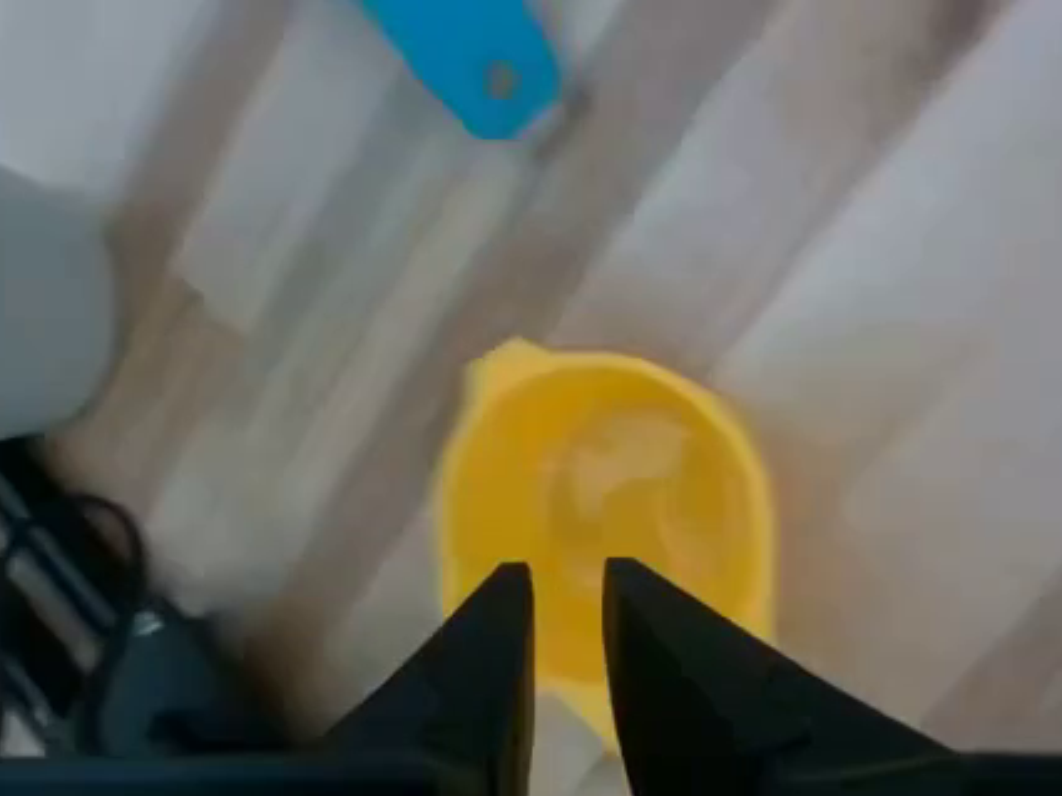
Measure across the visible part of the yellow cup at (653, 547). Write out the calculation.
Physical span ≈ 7.4 cm
Opposite edges: (441, 547), (774, 547)
Span in the image = 774 - 441 = 333 px
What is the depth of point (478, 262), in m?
0.235
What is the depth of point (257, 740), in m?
0.261
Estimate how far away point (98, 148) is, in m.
0.299
